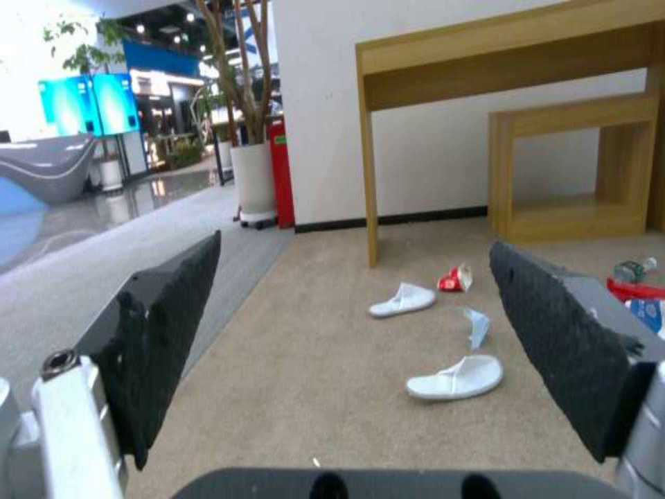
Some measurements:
How wide does the red carton measure?
Options: 0.11 m | 0.08 m | 0.17 m | 0.05 m
0.11 m
Depth reading at the red carton?
Options: 0.31 m | 1.27 m | 0.63 m
1.27 m
